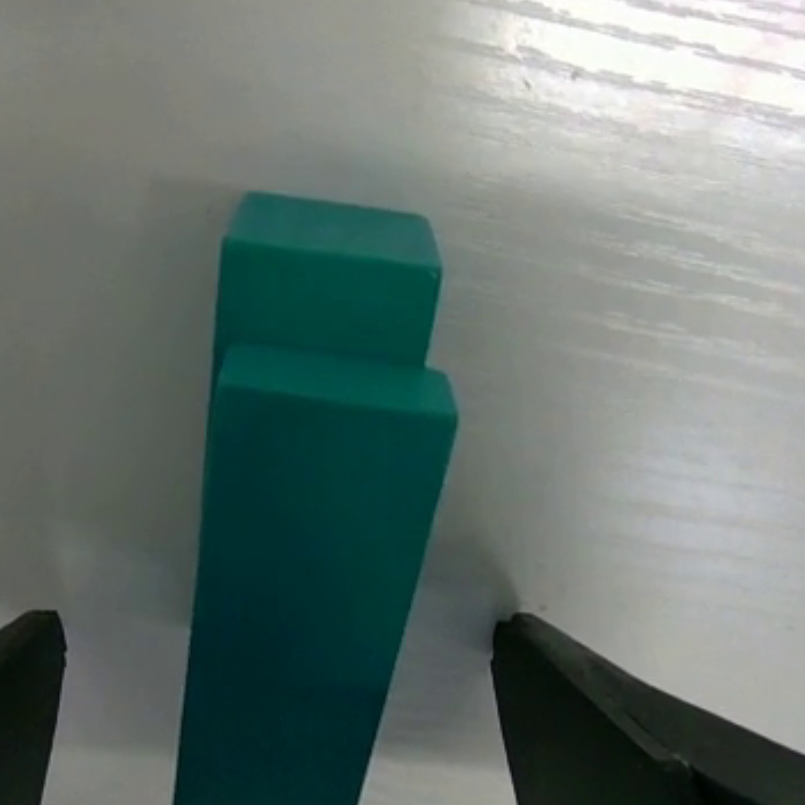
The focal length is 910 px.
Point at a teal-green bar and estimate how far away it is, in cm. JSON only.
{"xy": [326, 448], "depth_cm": 9.6}
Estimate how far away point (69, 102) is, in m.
0.114
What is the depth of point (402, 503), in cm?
10.0
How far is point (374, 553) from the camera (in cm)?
10.4
